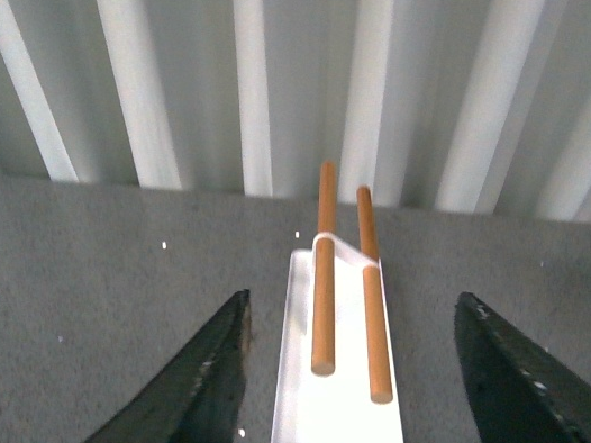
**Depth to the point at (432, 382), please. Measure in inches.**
Depth: 16.5 in.

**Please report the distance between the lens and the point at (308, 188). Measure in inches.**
That's 26.6 in.

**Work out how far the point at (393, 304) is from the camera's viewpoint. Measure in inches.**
Estimated at 19.7 in.

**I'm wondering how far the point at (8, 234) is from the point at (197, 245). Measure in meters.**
About 0.247 m apart.

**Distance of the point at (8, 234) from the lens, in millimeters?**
Maybe 586 mm.

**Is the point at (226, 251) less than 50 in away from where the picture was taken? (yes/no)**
Yes.

